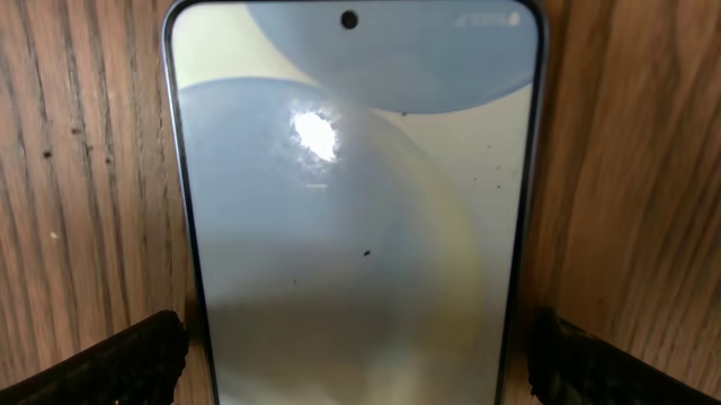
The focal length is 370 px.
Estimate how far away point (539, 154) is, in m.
0.083
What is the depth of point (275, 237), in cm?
8.5
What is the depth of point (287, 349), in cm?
9.3
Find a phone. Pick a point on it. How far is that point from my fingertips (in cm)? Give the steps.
Where the fingertips would meet: pixel (357, 332), depth ≈ 9.5 cm
Phone: pixel (356, 108), depth ≈ 7.5 cm
Forward = object depth − fingertip depth = 7.5 − 9.5 = -2.0 cm
Right of the fingertips ≈ 0.0 cm
Down from the fingertips ≈ -5.3 cm
Distance = √(forward² + right² + down²) = √((-2.0)² + 0.0² + (-5.3)²) = 5.7 cm
